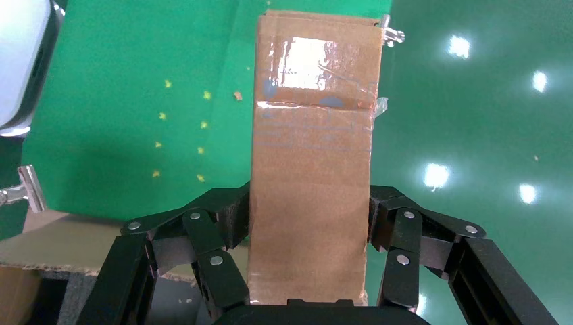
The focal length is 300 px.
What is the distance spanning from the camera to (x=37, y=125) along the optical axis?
478mm

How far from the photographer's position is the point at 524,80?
0.73m

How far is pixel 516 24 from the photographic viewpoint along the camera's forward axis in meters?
0.73

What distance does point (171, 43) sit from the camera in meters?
0.52

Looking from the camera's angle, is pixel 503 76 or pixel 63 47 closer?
pixel 63 47

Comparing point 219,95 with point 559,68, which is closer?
point 219,95

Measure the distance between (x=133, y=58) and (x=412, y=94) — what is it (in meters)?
0.56

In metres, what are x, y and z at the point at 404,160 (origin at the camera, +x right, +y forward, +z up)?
(0.254, 0.645, 0.012)

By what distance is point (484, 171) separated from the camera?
0.70 metres

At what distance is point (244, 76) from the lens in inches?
21.70

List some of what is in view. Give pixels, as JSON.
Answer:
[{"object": "box", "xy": [314, 156]}]

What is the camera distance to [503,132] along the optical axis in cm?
71.3

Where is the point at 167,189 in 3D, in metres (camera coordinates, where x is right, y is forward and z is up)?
(-0.213, 0.521, -0.043)

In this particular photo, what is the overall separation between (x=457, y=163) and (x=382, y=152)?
0.20m

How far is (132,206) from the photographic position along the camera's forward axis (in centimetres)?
50.7

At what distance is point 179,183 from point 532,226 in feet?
2.76

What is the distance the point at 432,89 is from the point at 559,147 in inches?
15.97

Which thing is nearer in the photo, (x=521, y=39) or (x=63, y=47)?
(x=63, y=47)
